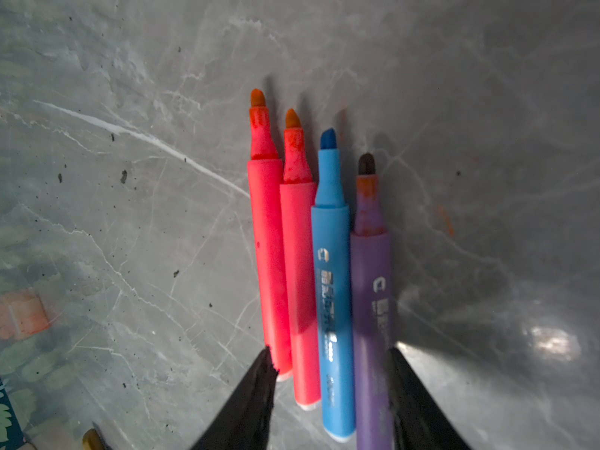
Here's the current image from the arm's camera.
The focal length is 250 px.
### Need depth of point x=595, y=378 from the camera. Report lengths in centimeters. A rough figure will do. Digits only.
7

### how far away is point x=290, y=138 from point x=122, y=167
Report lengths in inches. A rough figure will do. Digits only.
6

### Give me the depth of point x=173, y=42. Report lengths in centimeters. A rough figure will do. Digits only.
13

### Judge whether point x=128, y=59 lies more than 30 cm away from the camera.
No

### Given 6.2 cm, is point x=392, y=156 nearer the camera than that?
No

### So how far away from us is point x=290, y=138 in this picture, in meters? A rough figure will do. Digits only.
0.10

